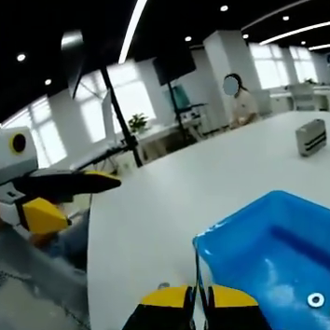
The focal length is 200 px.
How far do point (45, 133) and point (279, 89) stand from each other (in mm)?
6034

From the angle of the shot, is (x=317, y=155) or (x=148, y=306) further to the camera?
(x=317, y=155)

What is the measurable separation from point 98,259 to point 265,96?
2.589 meters

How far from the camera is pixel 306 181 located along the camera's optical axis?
0.279 metres

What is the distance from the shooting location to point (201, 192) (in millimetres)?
388

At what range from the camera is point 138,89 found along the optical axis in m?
4.225

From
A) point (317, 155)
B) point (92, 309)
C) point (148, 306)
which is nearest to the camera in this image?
point (148, 306)

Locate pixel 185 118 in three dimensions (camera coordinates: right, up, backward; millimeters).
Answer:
(271, 647, -2635)

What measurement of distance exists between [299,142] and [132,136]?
2.482 feet

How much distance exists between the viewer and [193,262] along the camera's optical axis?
213 mm

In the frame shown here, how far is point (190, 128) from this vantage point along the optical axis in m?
2.322

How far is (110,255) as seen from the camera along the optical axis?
0.289 meters

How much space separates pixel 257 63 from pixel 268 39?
2.839ft

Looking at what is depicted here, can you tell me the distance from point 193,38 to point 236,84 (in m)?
2.825

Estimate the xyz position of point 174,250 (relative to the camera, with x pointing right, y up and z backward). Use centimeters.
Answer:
(1.0, -11.5, -24.9)

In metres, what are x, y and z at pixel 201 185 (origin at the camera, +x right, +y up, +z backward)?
(0.078, -0.045, -0.420)

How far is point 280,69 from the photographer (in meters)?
4.566

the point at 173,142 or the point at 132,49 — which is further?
the point at 132,49

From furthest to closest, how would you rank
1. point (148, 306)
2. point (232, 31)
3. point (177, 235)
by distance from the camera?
point (232, 31) > point (177, 235) > point (148, 306)

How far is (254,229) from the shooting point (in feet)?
0.639

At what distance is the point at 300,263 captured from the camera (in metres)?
0.143

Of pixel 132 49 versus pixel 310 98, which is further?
pixel 132 49

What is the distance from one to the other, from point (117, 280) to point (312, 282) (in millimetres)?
234
